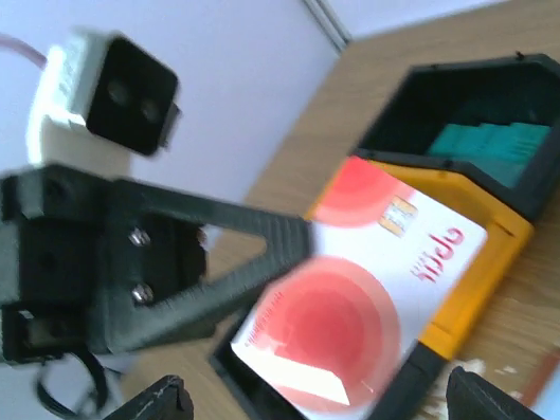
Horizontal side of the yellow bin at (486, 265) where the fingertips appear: left
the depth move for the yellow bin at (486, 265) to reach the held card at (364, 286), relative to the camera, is closer
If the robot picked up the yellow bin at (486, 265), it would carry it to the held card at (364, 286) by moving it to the left in the frame.
